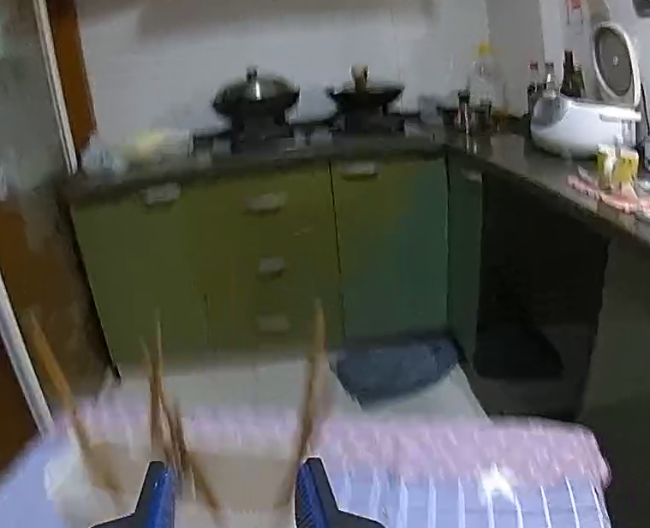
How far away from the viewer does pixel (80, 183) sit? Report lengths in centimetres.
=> 164.4cm
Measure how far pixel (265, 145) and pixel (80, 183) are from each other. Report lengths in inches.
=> 25.3in
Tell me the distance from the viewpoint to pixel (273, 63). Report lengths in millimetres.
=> 2069mm
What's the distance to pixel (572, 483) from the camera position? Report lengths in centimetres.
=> 42.0cm
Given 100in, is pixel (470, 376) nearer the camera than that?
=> Yes
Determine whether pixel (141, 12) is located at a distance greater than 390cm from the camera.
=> No
